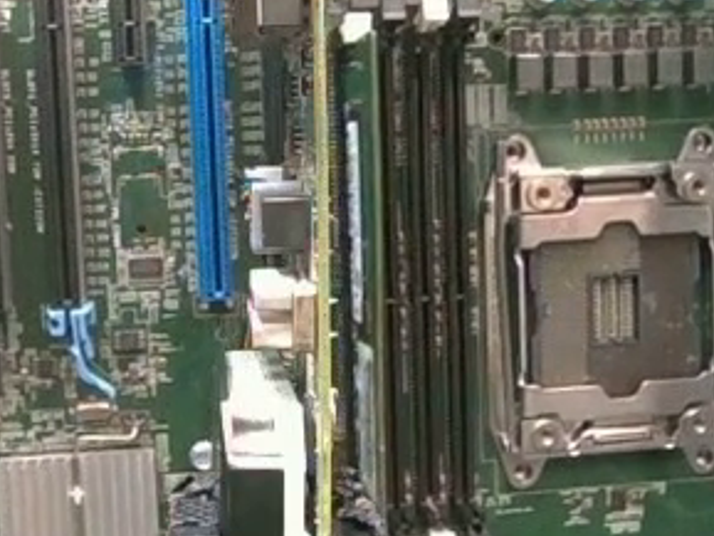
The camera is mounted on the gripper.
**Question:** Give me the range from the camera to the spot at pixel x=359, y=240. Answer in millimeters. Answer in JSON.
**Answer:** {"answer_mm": 261}

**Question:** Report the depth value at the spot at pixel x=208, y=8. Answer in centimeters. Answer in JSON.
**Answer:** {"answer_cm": 25.7}

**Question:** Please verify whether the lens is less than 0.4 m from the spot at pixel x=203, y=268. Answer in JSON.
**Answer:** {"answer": true}

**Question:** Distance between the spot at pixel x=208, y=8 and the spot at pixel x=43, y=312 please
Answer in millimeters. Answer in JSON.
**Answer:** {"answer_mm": 95}

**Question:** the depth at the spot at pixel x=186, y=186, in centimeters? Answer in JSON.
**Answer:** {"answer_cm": 26.8}

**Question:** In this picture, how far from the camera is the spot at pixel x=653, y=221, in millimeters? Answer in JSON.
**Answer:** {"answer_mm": 292}

